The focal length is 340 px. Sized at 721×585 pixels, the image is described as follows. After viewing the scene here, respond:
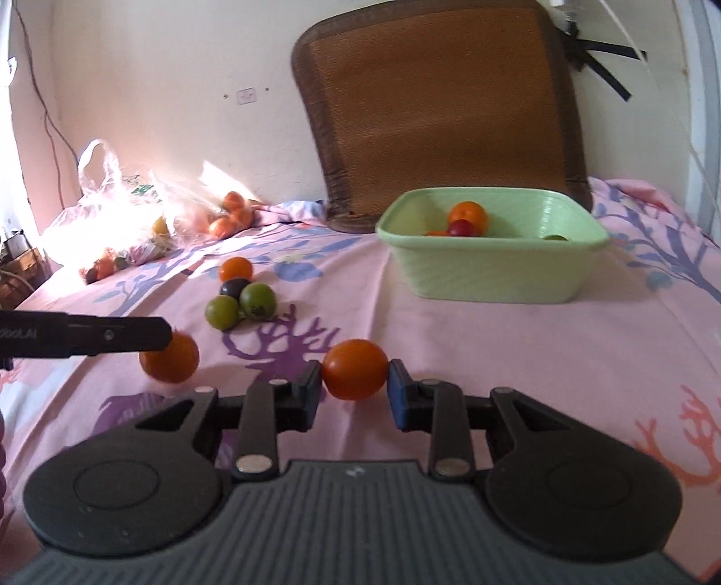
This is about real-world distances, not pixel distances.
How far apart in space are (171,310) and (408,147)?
0.361m

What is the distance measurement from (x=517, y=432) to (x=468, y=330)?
14.6 centimetres

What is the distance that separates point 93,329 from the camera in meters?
0.107

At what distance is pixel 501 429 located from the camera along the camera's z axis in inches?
2.81

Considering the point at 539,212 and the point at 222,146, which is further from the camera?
the point at 222,146

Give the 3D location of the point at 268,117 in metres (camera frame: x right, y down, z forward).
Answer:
(-0.133, -0.272, 0.468)

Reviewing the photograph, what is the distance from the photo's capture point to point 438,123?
406mm

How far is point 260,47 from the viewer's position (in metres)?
0.408

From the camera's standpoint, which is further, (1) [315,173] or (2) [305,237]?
(1) [315,173]

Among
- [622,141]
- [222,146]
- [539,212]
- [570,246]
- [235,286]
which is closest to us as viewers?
[570,246]

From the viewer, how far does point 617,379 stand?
14.2 centimetres

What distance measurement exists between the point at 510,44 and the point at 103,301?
24.52 inches

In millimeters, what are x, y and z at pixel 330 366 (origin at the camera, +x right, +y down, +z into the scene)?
(-10, 32, 140)

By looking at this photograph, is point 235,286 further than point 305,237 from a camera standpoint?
No

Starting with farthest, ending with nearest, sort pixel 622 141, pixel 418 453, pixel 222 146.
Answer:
pixel 222 146
pixel 622 141
pixel 418 453

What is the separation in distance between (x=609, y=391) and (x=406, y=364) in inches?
4.73

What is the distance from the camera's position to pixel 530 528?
36mm

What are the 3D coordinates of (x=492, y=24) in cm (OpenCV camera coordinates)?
(18.5, -35.3, 31.3)

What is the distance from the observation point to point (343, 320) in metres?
0.238

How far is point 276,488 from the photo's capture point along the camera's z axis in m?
0.049

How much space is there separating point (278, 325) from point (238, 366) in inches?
1.87

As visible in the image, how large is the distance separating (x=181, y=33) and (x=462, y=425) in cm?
67.1

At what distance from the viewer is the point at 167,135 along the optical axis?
512mm
